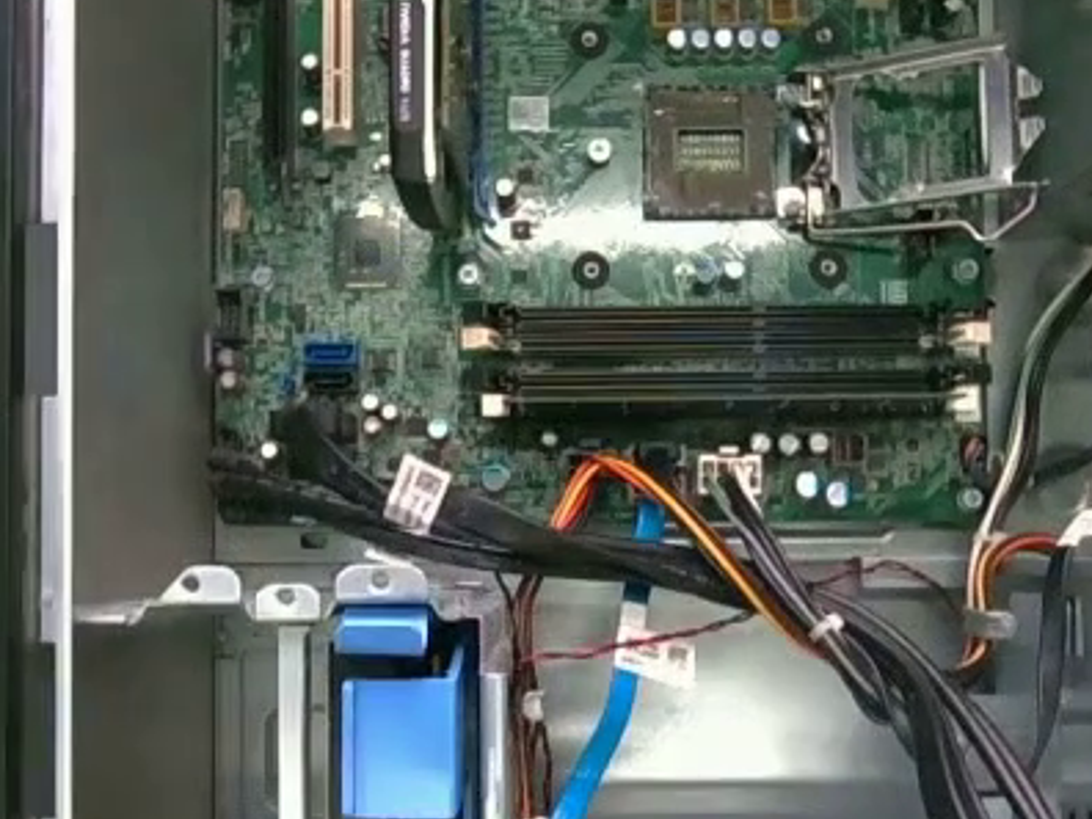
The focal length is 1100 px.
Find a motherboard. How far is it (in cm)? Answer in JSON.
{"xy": [608, 153], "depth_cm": 34.5}
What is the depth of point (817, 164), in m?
0.34
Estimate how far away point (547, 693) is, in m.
0.36
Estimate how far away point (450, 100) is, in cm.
28.6
